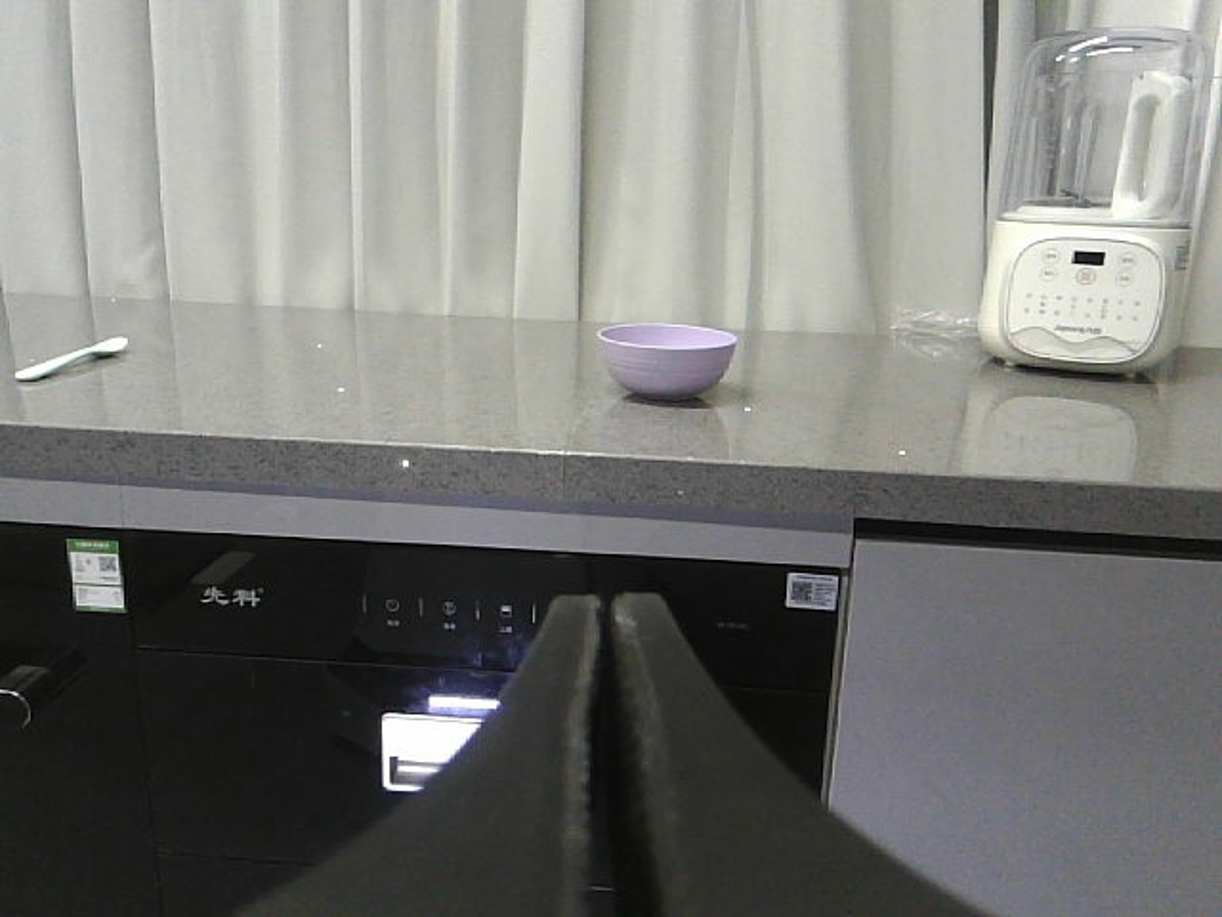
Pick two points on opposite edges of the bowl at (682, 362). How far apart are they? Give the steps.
Real span ≈ 11.4 cm
Endpoints: (606, 362), (730, 362)
Span in the image = 730 - 606 = 124 px
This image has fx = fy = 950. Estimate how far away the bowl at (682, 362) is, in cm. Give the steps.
Distance from the camera = focal length × real span / span in the image = 950 × 11.4 / 124 = 87.3 cm
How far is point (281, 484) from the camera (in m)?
0.758
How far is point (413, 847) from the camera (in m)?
0.066
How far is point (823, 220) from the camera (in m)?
1.290
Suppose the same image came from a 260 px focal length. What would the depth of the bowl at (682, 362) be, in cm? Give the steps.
Distance from the camera = focal length × real span / span in the image = 260 × 11.4 / 124 = 23.9 cm
